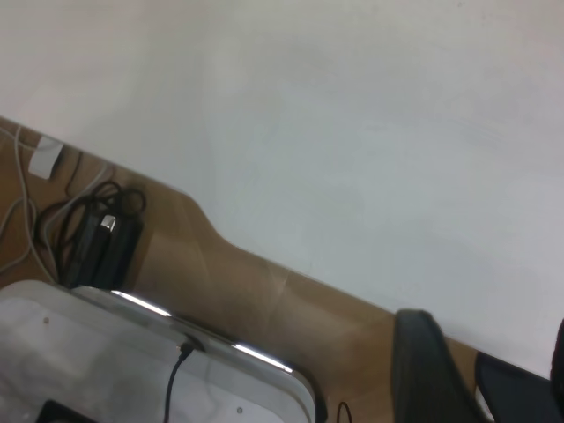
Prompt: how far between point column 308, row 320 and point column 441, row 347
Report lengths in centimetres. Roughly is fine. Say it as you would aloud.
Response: One hundred forty centimetres.

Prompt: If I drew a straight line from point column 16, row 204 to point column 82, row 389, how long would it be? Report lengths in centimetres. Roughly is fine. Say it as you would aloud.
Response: Ninety-eight centimetres.

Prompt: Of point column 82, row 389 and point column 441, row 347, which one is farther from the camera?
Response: Point column 82, row 389.

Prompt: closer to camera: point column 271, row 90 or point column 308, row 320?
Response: Point column 271, row 90.

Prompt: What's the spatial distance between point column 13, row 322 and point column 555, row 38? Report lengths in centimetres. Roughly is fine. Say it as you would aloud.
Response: Seventy-seven centimetres.

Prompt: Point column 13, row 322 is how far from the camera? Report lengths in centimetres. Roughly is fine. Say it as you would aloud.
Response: Seventy-nine centimetres.

